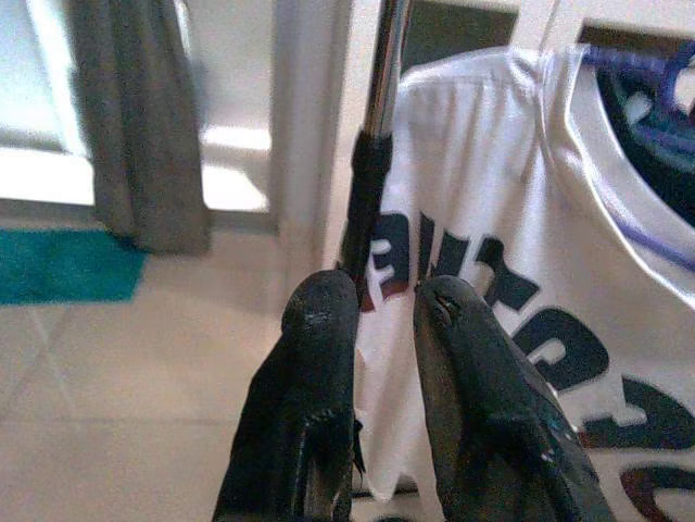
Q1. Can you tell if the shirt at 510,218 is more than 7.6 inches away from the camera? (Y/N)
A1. Y.

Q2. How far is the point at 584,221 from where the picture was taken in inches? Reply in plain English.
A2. The point at 584,221 appears at a camera distance of 11.2 inches.

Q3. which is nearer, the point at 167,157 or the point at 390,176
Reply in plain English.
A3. The point at 167,157 and the point at 390,176 differ in depth, and the closer of them is the point at 390,176.

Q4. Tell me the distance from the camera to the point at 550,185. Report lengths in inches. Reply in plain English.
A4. The estimated depth of the point at 550,185 from the camera is 11.6 inches.

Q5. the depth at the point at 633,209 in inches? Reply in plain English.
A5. The photo places the point at 633,209 at a depth of 11.7 inches.

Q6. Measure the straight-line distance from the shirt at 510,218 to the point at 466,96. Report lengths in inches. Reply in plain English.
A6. The point at 466,96 lies at a distance from the shirt at 510,218 of about 3.6 inches.

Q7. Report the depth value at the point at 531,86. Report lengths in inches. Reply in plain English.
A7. The camera's distance to the point at 531,86 comes out to 11.5 inches.

